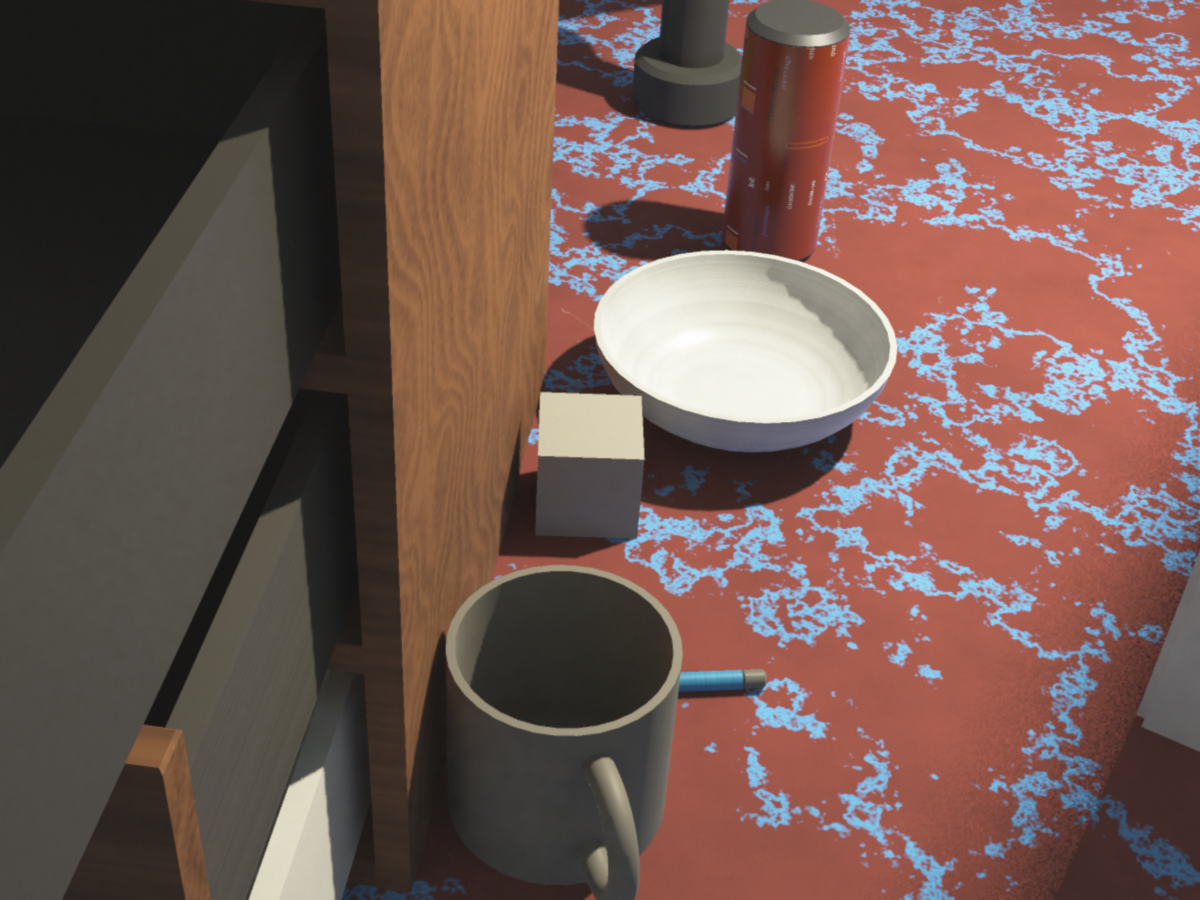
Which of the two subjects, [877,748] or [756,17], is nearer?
[877,748]

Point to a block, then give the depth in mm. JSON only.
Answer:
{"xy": [589, 465], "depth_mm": 662}

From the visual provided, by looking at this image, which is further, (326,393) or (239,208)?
(326,393)

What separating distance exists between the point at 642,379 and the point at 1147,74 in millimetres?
531

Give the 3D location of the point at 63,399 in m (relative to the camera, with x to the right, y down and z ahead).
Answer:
(-0.089, -0.008, 0.263)

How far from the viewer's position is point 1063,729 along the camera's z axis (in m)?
0.614

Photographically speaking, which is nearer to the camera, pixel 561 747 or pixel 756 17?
pixel 561 747

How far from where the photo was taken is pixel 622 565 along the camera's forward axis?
674 millimetres

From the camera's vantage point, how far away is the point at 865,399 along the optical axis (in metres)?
0.707

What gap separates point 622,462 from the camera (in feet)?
2.170

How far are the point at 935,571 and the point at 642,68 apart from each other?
43.4 centimetres

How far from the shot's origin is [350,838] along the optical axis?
526 mm

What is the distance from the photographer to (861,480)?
0.727 m

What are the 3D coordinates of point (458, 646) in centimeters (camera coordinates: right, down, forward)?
(-4.8, 6.7, 53.8)

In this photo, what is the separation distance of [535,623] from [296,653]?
0.160 meters

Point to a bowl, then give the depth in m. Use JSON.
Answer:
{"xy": [744, 348], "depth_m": 0.797}

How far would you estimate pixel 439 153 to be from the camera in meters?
0.434

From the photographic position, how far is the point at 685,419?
697 millimetres

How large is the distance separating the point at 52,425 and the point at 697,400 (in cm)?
52.3
